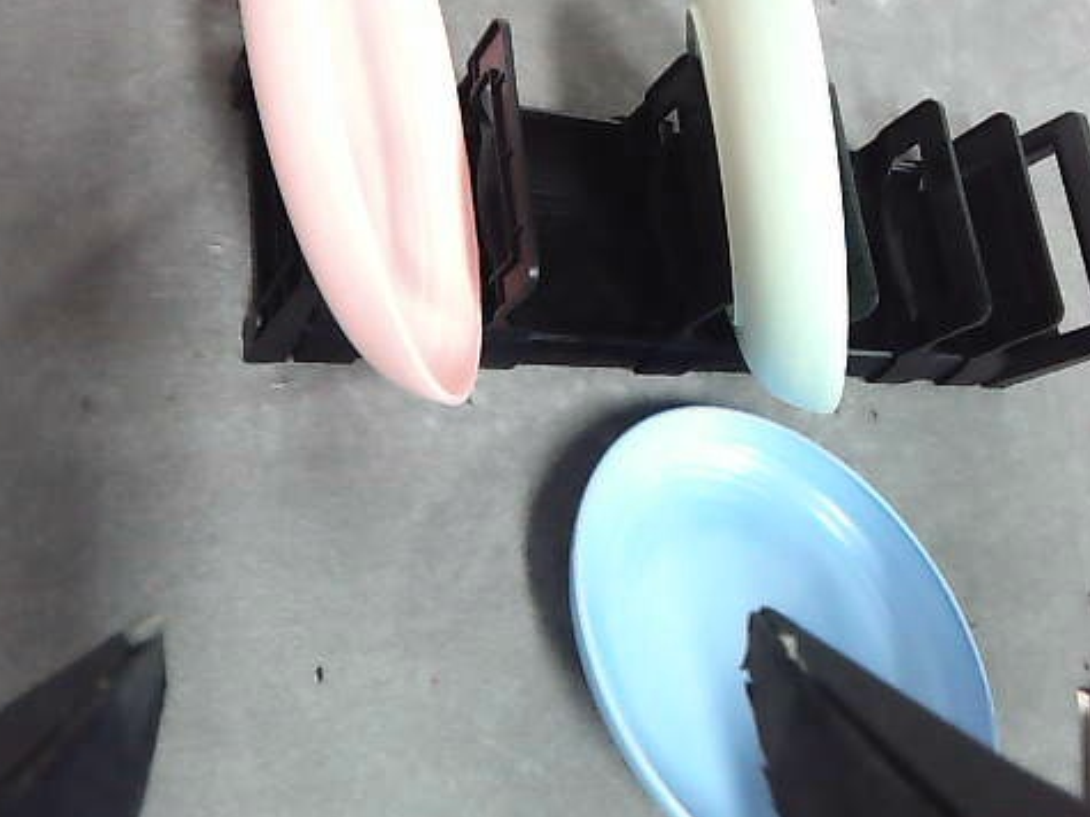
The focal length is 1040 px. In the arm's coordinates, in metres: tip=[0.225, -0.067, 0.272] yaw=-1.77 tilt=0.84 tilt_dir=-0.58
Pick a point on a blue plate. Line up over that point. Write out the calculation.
Blue plate: pixel (719, 515)
Spot straight below the gripper: (169, 773)
Error right in the picture ≈ 0.213 m
Error up in the picture ≈ 0.105 m
Picture right, in the arm's axes = (cos(yaw), sin(yaw)) = (cos(-1.77), sin(-1.77)) = (-0.198, -0.980)
Picture up, in the arm's axes = (-sin(yaw), cos(yaw)) = (0.980, -0.198)
Move = error right × picture right + error up × picture up = 0.213 × (-0.198, -0.980) + 0.105 × (0.980, -0.198) = (0.061, -0.230) m
Target = tip + move = (0.225, -0.067) + (0.061, -0.230) = (0.286, -0.297) m
Length of the move = √(0.061² + (-0.230)²) = 0.238 m
Lined up before the move (within 0.02 m)? 0.238 ≥ 0.02, so no
